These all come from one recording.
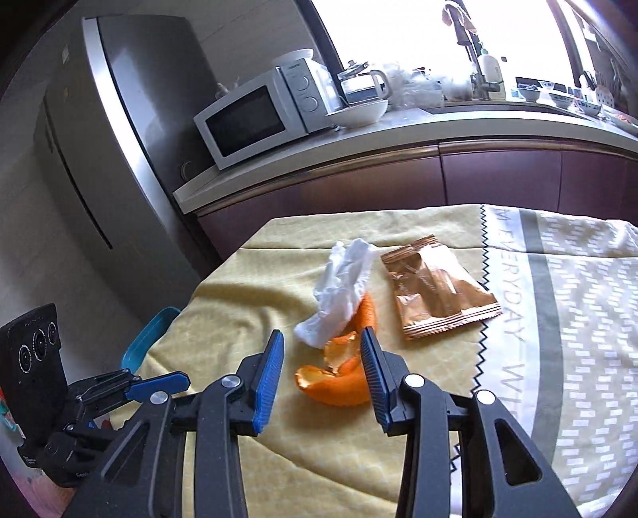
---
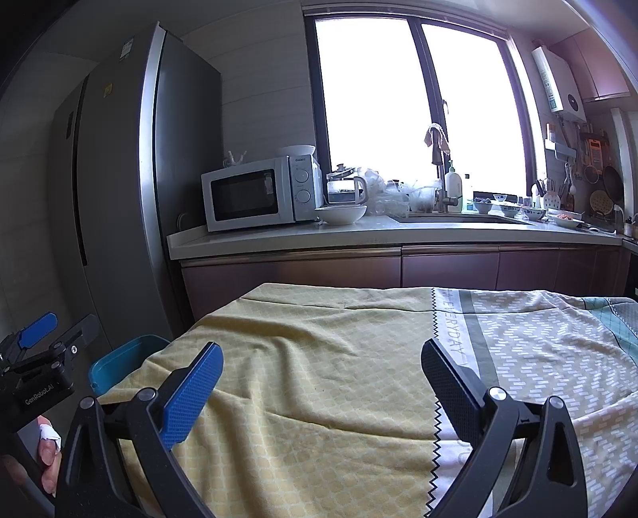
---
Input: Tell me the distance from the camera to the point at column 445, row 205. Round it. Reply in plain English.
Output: Around 105 centimeters.
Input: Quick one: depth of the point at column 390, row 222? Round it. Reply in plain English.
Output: Looks like 79 centimeters.
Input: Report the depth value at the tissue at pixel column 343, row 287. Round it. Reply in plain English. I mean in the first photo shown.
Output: Roughly 19 centimeters.
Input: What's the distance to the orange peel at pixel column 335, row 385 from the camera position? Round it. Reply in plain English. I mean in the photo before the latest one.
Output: Depth: 15 centimeters.
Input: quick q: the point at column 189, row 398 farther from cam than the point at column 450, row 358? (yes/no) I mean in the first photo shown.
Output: no
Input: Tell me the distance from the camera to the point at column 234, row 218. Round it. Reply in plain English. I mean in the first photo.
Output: Somewhere near 68 centimeters.
